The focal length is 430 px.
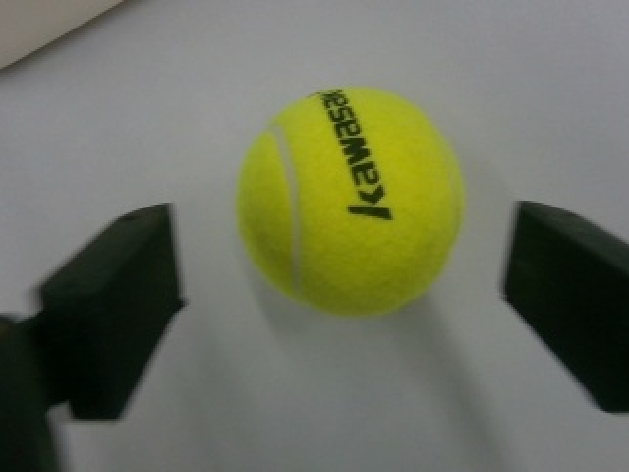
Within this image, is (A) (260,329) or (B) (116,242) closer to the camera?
(B) (116,242)

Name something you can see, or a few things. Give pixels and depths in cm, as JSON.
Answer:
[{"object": "ball", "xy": [350, 197], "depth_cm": 10.2}]

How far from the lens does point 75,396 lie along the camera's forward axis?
70mm

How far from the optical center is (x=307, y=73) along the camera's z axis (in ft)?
0.586

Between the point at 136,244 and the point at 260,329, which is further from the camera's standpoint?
the point at 260,329

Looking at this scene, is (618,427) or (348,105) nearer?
(348,105)

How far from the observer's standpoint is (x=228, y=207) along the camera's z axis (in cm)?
16.9

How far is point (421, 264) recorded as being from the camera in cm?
11.0

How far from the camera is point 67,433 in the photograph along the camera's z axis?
0.511 ft

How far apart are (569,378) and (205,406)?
0.425ft

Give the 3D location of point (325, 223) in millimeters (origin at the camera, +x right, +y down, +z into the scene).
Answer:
(3, -3, 103)

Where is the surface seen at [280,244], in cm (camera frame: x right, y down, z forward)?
(-0.9, 0.2, 11.2)

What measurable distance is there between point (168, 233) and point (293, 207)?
3.1 cm

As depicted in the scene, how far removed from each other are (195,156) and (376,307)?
0.333 ft

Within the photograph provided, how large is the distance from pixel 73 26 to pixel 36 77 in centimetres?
3.2

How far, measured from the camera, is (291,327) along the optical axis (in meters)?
0.158

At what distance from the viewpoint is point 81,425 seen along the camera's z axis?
0.512 feet

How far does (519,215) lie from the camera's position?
9.5 centimetres
